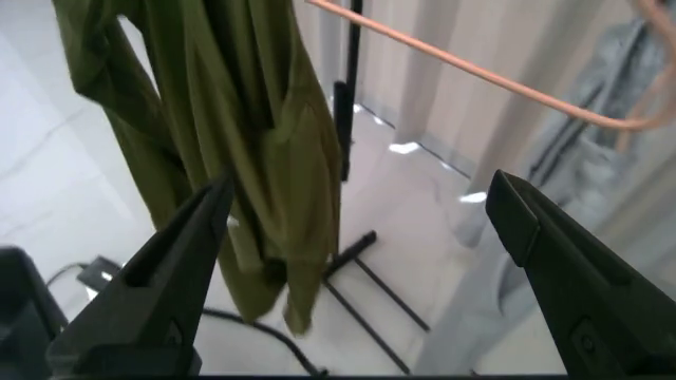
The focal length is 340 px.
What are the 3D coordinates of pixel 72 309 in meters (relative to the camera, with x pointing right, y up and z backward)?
(-0.861, -0.390, -1.084)

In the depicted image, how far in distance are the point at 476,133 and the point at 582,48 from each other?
47.6cm

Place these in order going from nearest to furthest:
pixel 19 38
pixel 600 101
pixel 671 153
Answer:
pixel 600 101, pixel 671 153, pixel 19 38

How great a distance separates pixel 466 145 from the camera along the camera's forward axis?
1416mm

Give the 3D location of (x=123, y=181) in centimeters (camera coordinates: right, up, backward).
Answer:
(-90.0, 3.7, -141.2)

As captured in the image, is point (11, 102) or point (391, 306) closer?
point (391, 306)

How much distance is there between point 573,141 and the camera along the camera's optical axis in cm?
35.4

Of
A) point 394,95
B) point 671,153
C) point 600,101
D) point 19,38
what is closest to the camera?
point 600,101

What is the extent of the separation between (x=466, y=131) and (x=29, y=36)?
106.73 inches

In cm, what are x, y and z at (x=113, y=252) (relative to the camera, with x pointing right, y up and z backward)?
(-80.3, -22.6, -120.4)

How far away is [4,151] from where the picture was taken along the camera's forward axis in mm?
1514

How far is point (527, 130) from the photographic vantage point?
1.135 metres

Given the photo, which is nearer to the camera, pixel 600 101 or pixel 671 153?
pixel 600 101

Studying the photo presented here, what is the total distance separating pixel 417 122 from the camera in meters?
1.511

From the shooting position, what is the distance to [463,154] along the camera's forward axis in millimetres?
1460

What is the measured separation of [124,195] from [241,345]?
0.795m

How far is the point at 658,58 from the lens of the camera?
294mm

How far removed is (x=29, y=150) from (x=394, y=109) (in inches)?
66.75

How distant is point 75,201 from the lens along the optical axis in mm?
1346

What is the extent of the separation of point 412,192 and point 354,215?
0.276m

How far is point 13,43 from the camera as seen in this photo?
208.1 cm

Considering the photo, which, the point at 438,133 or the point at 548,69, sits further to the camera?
the point at 438,133

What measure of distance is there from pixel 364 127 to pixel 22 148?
5.230ft
